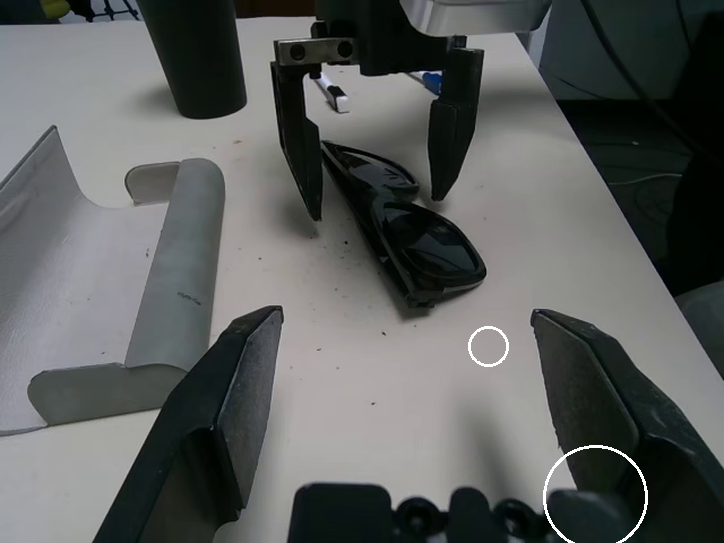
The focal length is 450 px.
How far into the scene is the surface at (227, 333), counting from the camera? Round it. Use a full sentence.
From where the picture was taken, the surface at (227, 333) is about 10 cm away.
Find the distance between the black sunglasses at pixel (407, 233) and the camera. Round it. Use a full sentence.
From the viewpoint of this photo, the black sunglasses at pixel (407, 233) are 21 cm away.
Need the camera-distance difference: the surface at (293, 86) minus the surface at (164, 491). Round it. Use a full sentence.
Measured from the camera, the surface at (293, 86) sits behind the surface at (164, 491) by 13 cm.
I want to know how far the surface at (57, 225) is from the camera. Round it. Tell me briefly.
The depth of the surface at (57, 225) is 22 cm.
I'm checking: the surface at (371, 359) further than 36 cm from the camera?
no
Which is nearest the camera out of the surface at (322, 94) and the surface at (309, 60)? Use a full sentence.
In this photo, of the surface at (322, 94) and the surface at (309, 60), the one closer to the camera is the surface at (309, 60).
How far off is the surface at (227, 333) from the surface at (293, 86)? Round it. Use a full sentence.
The Euclidean distance from the surface at (293, 86) to the surface at (227, 333) measures 13 cm.
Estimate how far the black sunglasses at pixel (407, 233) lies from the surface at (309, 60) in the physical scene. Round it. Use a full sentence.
The direct distance between the surface at (309, 60) and the black sunglasses at pixel (407, 233) works out to 9 cm.
